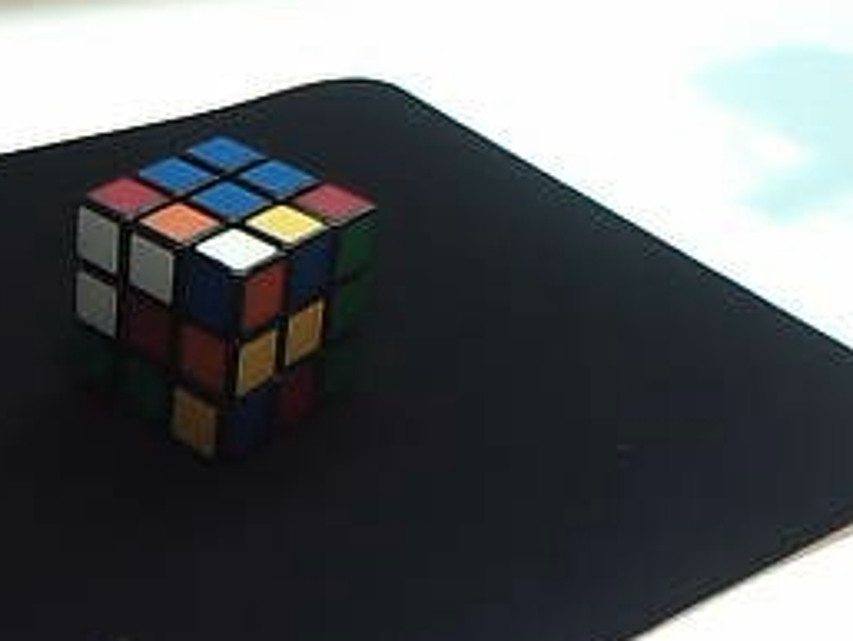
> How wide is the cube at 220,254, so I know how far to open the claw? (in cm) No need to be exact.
Close to 8 cm.
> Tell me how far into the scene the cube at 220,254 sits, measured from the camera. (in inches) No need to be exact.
Looks like 15 in.
